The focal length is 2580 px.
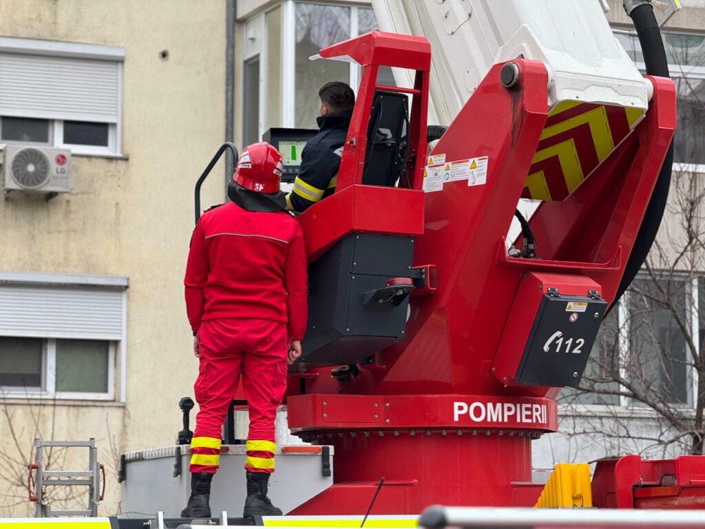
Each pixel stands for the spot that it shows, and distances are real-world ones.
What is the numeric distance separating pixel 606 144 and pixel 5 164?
58.4ft

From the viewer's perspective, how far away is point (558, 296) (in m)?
12.5

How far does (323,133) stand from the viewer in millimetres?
13312

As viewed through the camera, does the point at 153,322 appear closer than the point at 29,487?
No

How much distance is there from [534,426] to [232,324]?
2.04m

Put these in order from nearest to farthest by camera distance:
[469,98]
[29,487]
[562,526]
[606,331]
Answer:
1. [562,526]
2. [469,98]
3. [29,487]
4. [606,331]

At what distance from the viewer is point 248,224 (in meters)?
12.3

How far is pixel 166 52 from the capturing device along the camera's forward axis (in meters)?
32.6

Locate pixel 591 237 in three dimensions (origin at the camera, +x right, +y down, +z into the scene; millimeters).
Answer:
(1271, -145, 13773)

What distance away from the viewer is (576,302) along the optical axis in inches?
492

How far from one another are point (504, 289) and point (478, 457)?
0.86 meters

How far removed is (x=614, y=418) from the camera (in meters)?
29.4

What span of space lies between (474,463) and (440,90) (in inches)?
111

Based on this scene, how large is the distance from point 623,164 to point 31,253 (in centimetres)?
1848

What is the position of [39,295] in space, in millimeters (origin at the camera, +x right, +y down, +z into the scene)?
(-3740, 366, 30891)

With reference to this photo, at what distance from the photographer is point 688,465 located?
1200cm

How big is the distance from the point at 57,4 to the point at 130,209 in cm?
269

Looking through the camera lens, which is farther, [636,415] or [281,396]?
[636,415]

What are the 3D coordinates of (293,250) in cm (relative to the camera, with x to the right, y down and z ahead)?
(-28, -7, 1244)

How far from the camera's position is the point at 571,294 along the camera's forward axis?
1259 centimetres

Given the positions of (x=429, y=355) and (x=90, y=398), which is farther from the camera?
(x=90, y=398)

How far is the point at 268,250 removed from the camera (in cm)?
1229

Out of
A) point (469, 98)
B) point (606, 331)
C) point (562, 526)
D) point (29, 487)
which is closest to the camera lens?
point (562, 526)
